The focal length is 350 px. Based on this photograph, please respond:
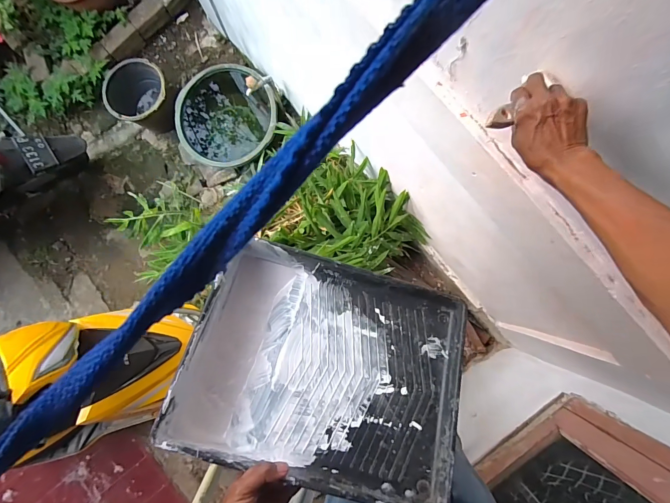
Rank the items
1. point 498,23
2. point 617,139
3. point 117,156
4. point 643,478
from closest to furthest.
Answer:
point 617,139 → point 498,23 → point 643,478 → point 117,156

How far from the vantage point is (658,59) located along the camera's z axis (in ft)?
1.239

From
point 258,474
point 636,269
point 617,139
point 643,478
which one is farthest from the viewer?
point 643,478

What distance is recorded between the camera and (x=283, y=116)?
198.7cm

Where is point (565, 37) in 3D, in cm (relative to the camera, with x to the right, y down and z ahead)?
(28.6, -26.5, 45.3)

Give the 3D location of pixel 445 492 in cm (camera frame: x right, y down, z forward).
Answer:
(13.0, 28.5, 41.2)

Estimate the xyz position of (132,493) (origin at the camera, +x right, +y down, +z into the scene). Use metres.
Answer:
(-1.252, 1.492, 2.096)

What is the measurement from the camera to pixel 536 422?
3.713 feet

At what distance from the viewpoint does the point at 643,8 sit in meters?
0.361

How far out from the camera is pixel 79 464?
84.23 inches

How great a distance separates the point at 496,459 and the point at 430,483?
889mm

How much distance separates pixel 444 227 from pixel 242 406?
3.576 feet

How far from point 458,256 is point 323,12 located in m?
1.023

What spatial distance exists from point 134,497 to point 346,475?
2436 mm

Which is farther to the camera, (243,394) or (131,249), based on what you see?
(131,249)

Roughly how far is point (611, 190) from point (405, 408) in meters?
0.343

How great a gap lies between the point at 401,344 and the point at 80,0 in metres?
2.689

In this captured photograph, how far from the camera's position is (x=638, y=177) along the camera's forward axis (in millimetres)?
473

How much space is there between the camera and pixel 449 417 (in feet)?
1.489

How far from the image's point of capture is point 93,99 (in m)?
2.261

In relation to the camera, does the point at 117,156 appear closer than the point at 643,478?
No

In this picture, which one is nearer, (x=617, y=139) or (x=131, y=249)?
(x=617, y=139)

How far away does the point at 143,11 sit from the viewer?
220.3 centimetres
